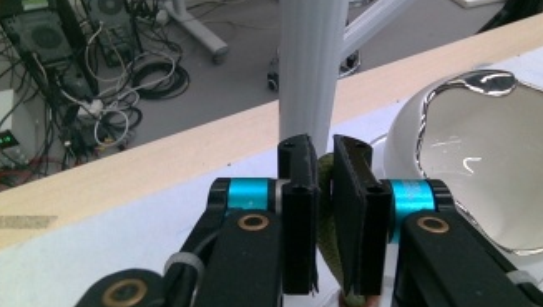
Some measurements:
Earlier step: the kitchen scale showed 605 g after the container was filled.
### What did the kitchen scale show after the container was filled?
The kitchen scale showed 605 g.

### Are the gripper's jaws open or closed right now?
They are nearly closed, with only a narrow gap between the pads.

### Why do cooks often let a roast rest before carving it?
Resting helps the meat hold on to its juices, so less runs out when it is cut.

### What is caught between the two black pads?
A greenish, olive-coloured object

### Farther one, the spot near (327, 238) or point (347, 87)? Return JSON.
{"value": "point (347, 87)"}

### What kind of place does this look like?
It looks like a lab or workshop, with electronic equipment and tangled cables on the floor.

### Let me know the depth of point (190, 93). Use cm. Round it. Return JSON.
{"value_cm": 142}

